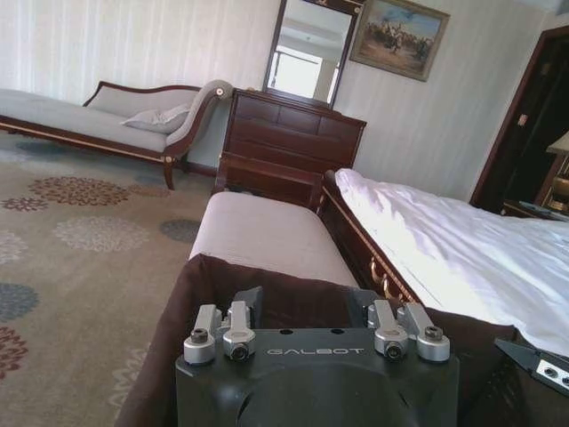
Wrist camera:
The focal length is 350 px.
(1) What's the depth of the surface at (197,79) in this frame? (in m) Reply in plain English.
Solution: Depth: 3.21 meters.
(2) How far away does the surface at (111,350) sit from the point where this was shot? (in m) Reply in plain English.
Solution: It's 1.12 meters away.
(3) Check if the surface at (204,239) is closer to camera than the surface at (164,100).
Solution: Yes
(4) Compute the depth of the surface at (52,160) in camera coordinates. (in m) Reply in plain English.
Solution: Its depth is about 2.69 meters.
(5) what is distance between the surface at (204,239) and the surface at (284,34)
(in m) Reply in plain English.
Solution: ~2.70 meters
